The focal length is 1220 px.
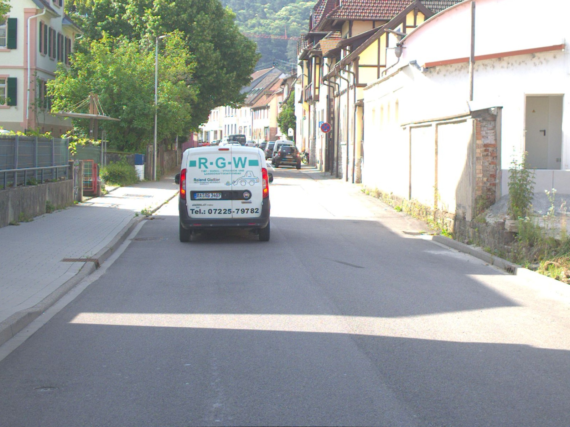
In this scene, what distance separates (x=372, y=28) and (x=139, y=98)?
13.0 metres

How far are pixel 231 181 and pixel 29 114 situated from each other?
4669 centimetres

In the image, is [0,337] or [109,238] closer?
[0,337]

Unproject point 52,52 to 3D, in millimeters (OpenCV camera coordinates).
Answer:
(-13092, -9034, 68723)

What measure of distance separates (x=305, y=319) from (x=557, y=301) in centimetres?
412

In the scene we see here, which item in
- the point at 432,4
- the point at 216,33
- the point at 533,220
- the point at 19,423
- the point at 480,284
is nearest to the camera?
the point at 19,423

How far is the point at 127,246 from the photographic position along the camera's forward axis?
21.9m

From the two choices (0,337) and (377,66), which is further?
(377,66)

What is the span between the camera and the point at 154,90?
54.9m

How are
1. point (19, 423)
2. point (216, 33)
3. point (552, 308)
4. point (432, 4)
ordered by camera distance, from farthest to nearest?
1. point (216, 33)
2. point (432, 4)
3. point (552, 308)
4. point (19, 423)

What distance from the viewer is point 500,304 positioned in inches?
585

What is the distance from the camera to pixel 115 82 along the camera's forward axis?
5394cm

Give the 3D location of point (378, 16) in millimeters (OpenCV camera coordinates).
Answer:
(4624, -9692, 60482)

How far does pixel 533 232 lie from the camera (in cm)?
1971

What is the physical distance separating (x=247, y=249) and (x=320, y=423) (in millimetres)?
14460

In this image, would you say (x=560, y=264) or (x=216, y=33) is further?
(x=216, y=33)

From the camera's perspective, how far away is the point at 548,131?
34.0 meters

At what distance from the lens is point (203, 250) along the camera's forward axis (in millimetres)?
21916

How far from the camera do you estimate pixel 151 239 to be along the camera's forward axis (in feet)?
80.0

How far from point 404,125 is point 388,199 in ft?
12.4

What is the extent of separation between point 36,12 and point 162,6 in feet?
22.7

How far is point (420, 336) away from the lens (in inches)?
463

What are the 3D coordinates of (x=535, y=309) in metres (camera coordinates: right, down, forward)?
(2.98, 1.13, 14.52)
